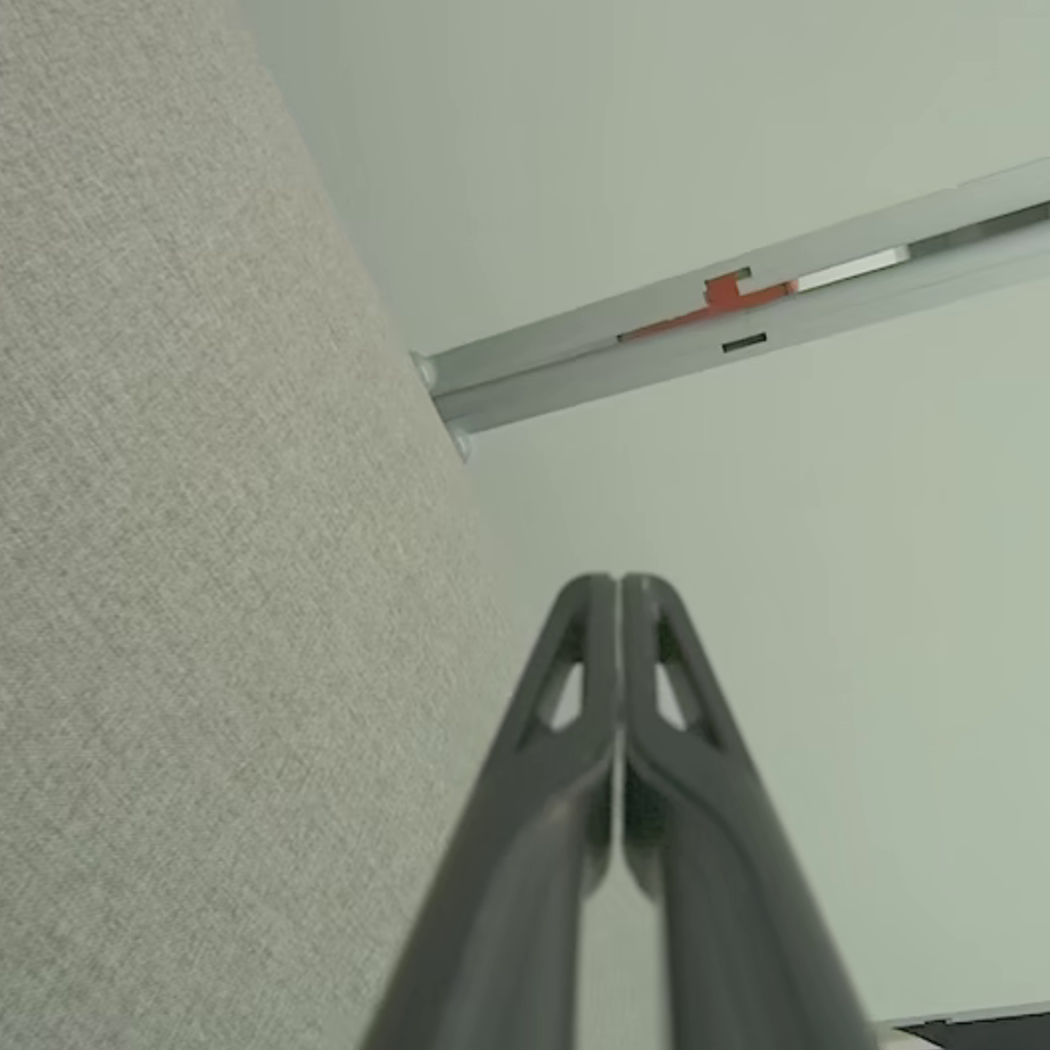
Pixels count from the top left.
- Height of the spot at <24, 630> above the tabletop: 0.0 inches
